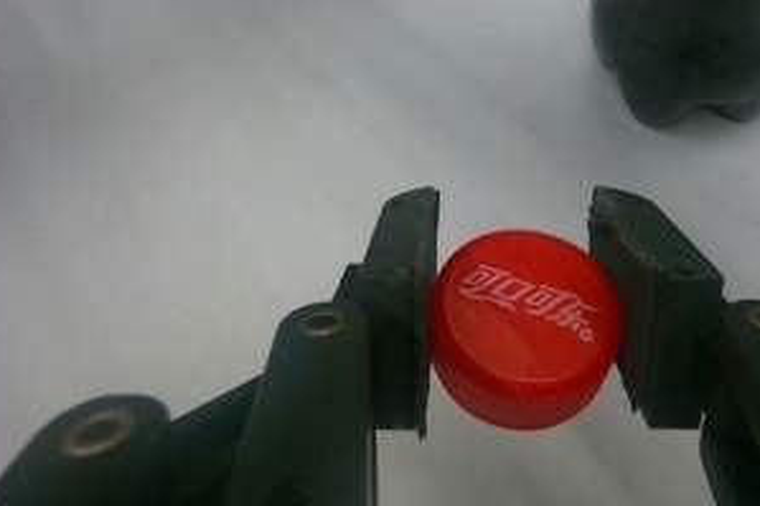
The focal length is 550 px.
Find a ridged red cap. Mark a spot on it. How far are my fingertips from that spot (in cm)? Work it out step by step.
Where the fingertips would meet: pixel (508, 232), depth ~ 11.2 cm
Ridged red cap: pixel (527, 326), depth ~ 8.0 cm
Forward = object depth - fingertip depth = 8.0 - 11.2 = -3.2 cm
Right of the fingertips ~ 0.0 cm
Down from the fingertips ~ 1.2 cm
Distance = sqrt(forward**2 + right**2 + down**2) = sqrt((-3.2)**2 + 0.0**2 + 1.2**2) = 3.4 cm
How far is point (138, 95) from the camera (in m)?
0.21
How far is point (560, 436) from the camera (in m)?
0.13
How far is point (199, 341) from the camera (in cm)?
15.6
